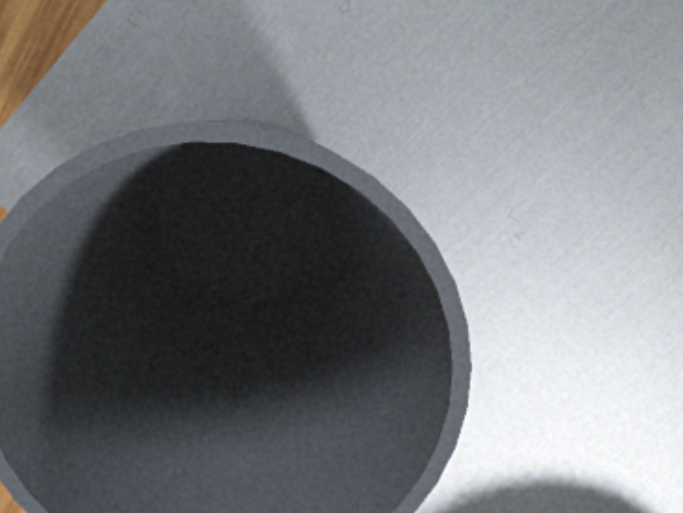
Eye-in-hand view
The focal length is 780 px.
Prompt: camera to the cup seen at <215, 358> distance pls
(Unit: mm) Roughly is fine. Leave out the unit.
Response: 204

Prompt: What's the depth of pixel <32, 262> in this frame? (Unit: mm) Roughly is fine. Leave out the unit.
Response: 134

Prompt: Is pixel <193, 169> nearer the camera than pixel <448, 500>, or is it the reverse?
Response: pixel <193, 169>

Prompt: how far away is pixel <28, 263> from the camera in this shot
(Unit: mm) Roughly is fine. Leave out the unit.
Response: 133

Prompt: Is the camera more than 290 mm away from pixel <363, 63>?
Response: No.

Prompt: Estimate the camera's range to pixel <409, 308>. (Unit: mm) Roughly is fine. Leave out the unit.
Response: 150

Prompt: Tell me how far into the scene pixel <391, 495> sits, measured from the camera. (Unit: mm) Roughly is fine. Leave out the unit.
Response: 137

